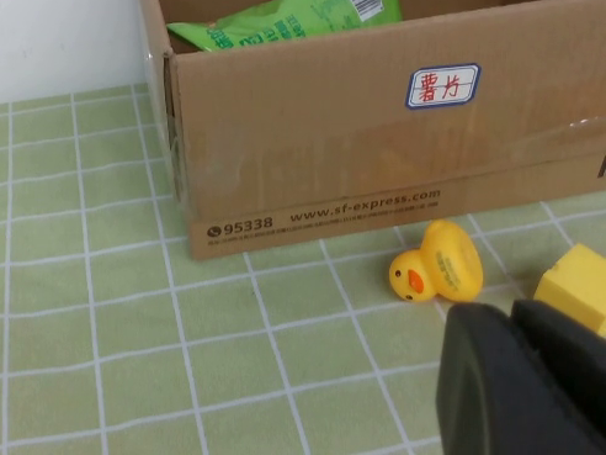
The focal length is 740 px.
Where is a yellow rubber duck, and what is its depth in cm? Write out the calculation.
Location: (446, 266)
Endpoints: (395, 259), (481, 261)
Apparent span = sqrt((481 - 395)^2 + (261 - 259)^2) = 86 px
True span: about 4.8 cm
Distance from the camera = focal length * true span / apparent span = 740 * 4.8 / 86 = 41.3 cm
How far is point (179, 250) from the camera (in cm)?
47.9
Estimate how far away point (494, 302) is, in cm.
43.6
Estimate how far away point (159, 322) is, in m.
0.436
